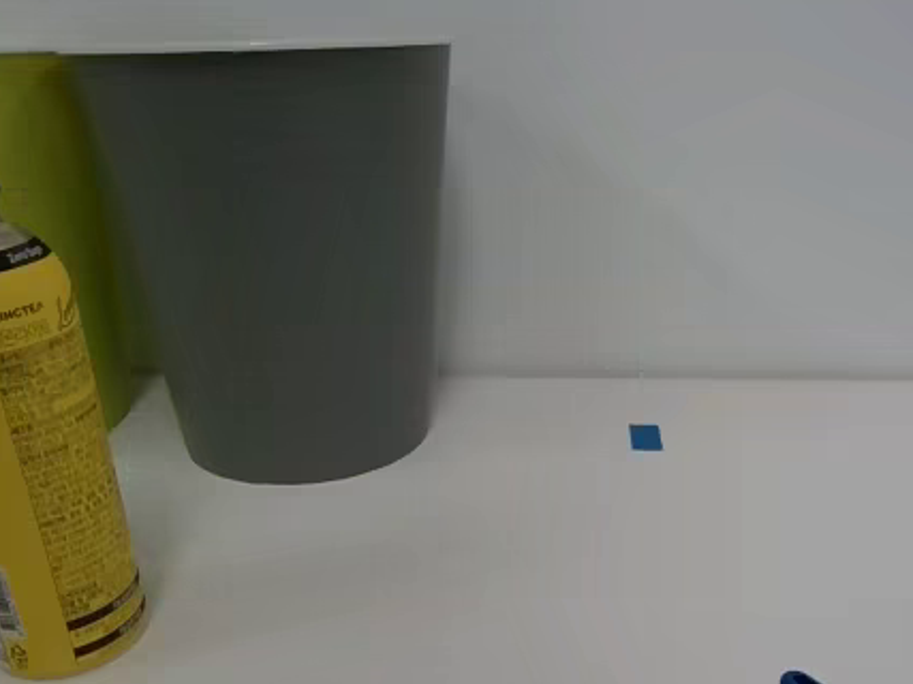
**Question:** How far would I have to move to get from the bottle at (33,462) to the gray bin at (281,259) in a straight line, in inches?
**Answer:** ~6.8 inches.

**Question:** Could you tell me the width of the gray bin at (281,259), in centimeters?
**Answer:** ~17.1 centimeters.

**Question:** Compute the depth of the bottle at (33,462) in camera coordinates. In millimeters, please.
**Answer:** ~296 millimeters.

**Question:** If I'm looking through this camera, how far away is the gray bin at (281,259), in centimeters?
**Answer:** ~42.0 centimeters.

